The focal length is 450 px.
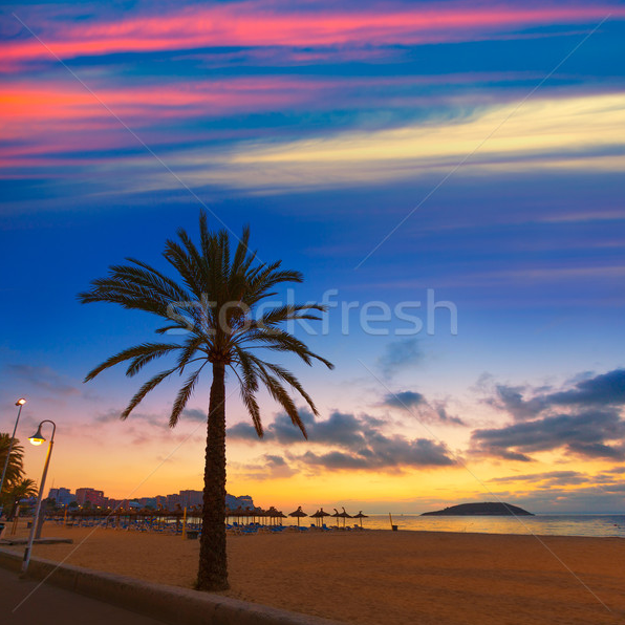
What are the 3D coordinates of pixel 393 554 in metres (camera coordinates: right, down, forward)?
(3.82, 11.38, 21.25)

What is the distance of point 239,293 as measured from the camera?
1239cm

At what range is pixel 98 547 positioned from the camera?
22476 millimetres

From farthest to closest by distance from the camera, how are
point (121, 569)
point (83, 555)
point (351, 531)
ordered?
point (351, 531) → point (83, 555) → point (121, 569)

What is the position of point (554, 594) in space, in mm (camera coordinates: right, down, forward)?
(6441, 7507, 12047)

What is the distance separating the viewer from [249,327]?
1282 cm

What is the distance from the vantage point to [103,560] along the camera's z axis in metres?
17.3

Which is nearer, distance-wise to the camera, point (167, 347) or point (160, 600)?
point (160, 600)

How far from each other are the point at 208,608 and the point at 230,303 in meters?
7.61

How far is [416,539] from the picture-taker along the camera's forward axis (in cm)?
3051

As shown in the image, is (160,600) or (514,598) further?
(514,598)

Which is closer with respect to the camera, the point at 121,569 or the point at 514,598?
the point at 514,598

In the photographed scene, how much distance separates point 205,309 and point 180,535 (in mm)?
28922

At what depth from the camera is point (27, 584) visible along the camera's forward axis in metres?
9.48

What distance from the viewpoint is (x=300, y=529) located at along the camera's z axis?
50.3 m

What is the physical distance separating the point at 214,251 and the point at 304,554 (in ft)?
52.5

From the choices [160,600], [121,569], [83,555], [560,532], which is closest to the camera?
[160,600]

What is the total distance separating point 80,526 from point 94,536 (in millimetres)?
16906

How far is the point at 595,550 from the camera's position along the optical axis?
2396cm

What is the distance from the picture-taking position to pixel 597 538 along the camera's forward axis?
32829 millimetres

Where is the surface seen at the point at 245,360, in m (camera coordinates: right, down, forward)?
(-1.89, 1.35, 12.79)

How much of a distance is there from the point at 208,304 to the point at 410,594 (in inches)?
364

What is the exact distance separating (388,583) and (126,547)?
1616 centimetres
